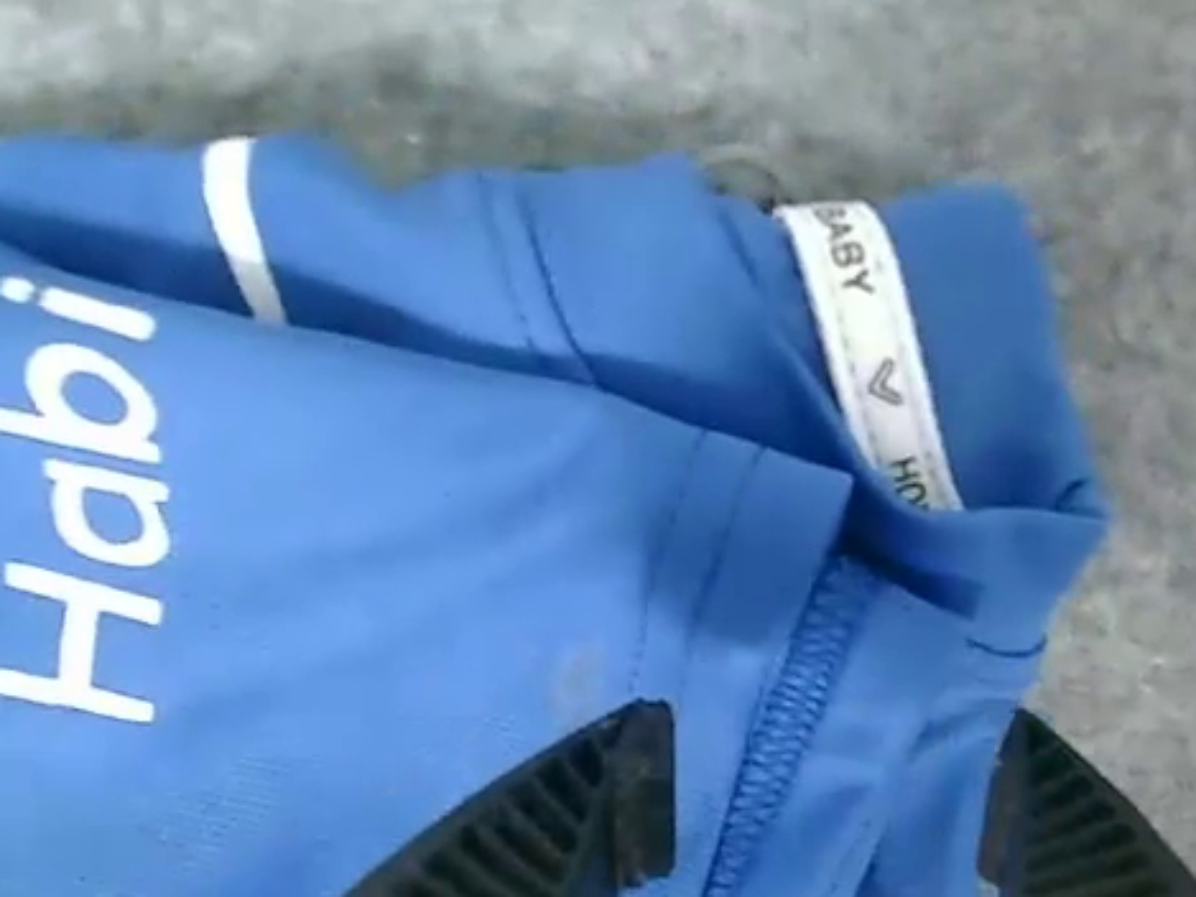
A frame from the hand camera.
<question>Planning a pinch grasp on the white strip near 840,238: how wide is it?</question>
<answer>1.1 centimeters</answer>
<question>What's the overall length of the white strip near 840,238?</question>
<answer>3.7 centimeters</answer>
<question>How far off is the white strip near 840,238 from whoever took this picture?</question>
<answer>13.3 centimeters</answer>
